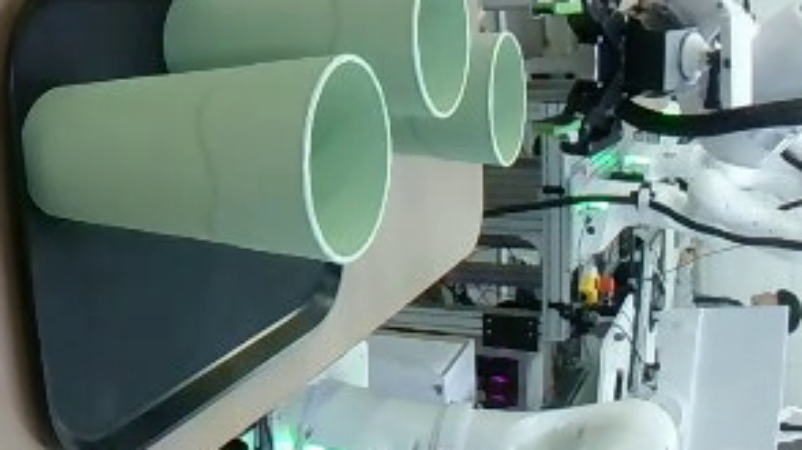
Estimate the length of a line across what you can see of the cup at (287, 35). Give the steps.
Real size ≈ 17.1 cm
Endpoints: (165, 35), (470, 35)
Size in the image = 470 - 165 = 305 px
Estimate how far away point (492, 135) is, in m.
0.583
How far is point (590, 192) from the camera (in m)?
2.612
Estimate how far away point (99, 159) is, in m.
0.433
